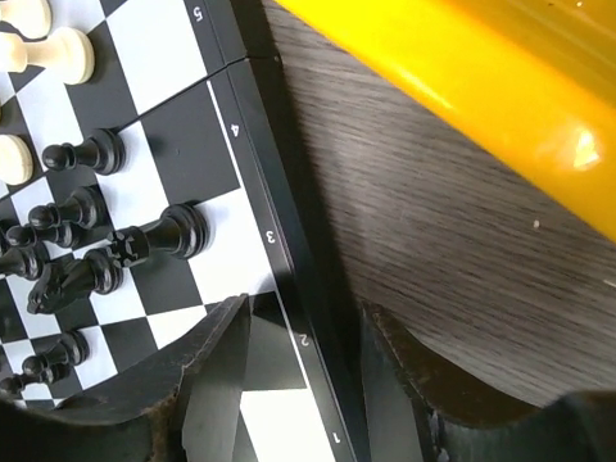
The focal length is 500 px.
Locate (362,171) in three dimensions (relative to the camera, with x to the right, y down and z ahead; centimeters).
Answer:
(1.5, -1.7, 14.1)

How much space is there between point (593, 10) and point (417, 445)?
3.67 inches

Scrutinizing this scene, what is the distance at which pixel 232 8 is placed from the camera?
0.136 metres

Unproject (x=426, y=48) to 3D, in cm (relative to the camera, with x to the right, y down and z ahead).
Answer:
(1.5, -2.3, 6.4)

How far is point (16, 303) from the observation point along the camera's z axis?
23.6 cm

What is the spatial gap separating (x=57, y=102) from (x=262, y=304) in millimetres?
108

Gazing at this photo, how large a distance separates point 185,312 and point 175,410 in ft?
0.335

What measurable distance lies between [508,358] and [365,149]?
0.223 ft

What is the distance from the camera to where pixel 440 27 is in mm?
63

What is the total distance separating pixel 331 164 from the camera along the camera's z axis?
14.7 cm

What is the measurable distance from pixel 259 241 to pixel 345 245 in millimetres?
25

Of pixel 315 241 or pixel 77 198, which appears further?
pixel 77 198

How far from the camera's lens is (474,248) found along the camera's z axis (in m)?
0.129

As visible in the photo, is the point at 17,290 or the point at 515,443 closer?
the point at 515,443

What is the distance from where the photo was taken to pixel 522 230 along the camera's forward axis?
0.122 meters

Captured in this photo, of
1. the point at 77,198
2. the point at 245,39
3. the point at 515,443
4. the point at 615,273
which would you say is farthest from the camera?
the point at 77,198

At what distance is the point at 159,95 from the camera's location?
0.154m

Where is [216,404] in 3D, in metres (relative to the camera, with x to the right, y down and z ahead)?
(-0.018, 0.035, 0.099)

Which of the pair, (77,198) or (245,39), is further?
(77,198)

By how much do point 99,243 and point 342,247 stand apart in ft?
0.312

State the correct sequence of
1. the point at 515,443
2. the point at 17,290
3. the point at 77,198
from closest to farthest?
1. the point at 515,443
2. the point at 77,198
3. the point at 17,290

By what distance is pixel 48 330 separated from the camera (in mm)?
225

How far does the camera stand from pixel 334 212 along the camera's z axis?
5.88 inches
